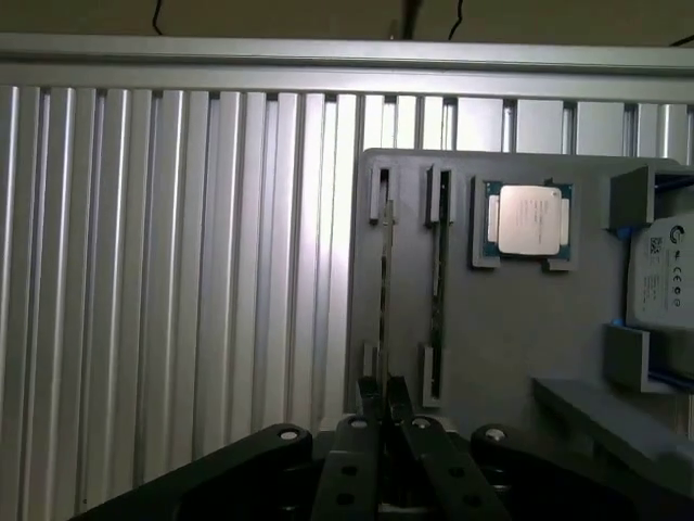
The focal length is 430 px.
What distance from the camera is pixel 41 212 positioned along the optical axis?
0.968ft

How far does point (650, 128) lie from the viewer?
0.913 feet

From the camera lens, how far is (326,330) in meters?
0.28

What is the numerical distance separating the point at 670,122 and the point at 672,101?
14 mm

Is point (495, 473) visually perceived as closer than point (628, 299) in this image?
Yes

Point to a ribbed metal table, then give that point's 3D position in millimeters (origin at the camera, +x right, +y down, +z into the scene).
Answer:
(163, 272), at (-125, 5, 290)

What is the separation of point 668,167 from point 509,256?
9.7 cm

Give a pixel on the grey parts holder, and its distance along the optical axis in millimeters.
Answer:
(511, 327), 272 millimeters

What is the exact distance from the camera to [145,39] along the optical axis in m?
0.29

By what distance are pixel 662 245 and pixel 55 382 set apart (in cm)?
39.1

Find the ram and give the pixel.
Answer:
(385, 283)

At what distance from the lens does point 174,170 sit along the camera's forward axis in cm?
29.1

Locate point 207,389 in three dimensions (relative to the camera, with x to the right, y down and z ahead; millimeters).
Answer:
(-93, 83, 286)

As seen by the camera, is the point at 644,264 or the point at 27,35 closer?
the point at 644,264

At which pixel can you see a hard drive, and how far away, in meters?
(664, 272), 0.232 meters

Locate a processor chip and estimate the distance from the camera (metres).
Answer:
(528,220), 0.259 metres

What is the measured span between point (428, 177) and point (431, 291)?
7.2cm

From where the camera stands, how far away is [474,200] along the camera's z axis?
264 millimetres

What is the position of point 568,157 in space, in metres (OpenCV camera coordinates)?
(0.143, -0.069, 0.273)

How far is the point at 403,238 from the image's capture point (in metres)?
0.28

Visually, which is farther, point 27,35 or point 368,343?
point 27,35

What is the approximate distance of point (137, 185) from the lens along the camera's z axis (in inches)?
11.51
